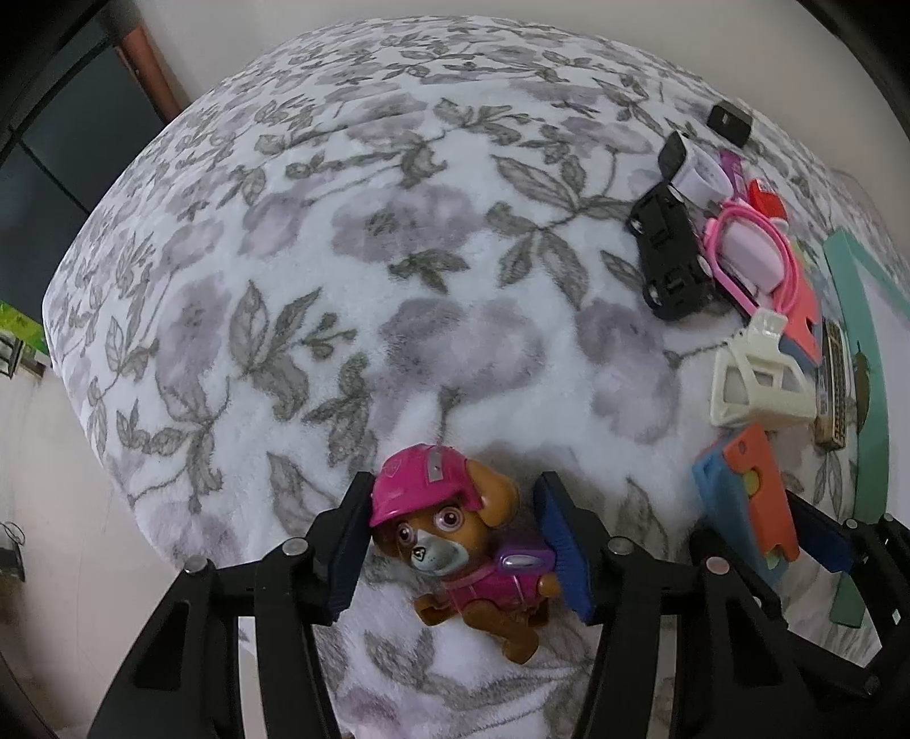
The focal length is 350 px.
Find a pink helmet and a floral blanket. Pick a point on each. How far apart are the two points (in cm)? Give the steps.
Pink helmet: at (421, 476), depth ≈ 9.5 cm
Floral blanket: at (374, 247), depth ≈ 16.1 cm
Offset in the image plane ≈ 10.0 cm
Depth offset = 16.1 - 9.5 = 6.6 cm
Distance = √(offset in the image plane² + depth offset²) = √(10.0² + 6.6²) = 12.0 cm
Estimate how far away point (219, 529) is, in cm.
12.7
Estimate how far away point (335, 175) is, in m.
0.18
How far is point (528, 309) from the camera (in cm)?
14.6
